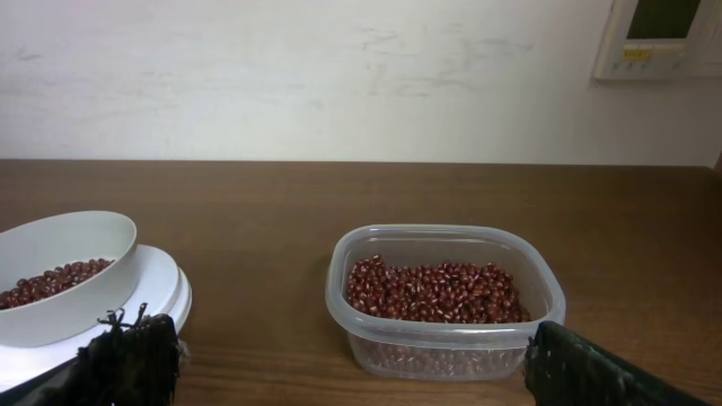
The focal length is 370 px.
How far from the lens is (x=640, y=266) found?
0.38 meters

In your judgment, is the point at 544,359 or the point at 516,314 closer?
the point at 544,359

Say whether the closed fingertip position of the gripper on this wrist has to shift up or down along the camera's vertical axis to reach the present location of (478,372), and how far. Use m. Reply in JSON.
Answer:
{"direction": "down", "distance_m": 0.084}

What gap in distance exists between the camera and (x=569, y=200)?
1.661ft

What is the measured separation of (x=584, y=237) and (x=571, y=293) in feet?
0.38

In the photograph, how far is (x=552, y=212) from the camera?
1.572ft

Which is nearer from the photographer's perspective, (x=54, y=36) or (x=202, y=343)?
(x=202, y=343)

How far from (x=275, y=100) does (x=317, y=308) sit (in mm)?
372

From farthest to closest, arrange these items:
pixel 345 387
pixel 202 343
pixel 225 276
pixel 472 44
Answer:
pixel 472 44
pixel 225 276
pixel 202 343
pixel 345 387

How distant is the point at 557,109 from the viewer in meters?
0.57

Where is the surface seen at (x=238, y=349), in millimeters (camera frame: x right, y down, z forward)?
(-96, 119, 295)

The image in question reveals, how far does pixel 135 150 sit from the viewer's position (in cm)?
63.5

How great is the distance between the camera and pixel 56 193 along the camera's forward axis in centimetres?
53.1

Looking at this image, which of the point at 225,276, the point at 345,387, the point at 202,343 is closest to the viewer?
the point at 345,387

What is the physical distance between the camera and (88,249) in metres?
0.32

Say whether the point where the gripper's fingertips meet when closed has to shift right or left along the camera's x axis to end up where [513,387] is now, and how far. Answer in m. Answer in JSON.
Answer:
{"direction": "right", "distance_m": 0.114}

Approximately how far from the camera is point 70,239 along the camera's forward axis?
31.5 centimetres

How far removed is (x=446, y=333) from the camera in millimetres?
217

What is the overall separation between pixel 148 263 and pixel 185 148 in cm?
35.2

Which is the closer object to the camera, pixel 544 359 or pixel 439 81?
pixel 544 359

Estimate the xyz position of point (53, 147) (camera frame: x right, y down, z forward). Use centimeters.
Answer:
(-53.6, -9.7, 63.8)

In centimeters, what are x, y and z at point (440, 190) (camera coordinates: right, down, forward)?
(12.0, -1.8, 53.5)

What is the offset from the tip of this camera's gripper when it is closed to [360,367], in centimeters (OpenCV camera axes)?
(0.2, 9.1, 18.5)

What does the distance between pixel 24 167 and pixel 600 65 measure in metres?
0.93

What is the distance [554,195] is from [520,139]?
0.399ft

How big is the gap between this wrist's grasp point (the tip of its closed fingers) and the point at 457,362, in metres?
0.18

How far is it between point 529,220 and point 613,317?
6.38 inches
